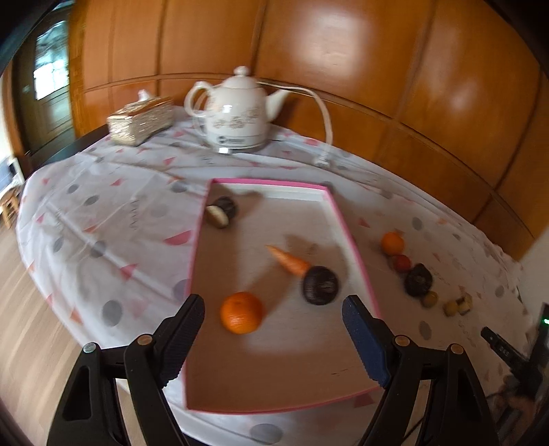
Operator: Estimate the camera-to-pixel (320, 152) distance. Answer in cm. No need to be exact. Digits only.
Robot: 48
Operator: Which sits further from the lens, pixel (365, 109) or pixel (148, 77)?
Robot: pixel (148, 77)
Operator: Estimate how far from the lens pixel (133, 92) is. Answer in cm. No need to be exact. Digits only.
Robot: 55
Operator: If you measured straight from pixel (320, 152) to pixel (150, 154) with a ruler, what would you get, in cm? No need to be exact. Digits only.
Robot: 41
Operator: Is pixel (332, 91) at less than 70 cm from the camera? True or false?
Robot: true
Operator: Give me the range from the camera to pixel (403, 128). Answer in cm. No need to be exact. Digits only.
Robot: 39
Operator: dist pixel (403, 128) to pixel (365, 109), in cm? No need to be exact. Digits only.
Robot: 11
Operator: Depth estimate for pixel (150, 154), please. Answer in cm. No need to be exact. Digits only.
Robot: 39
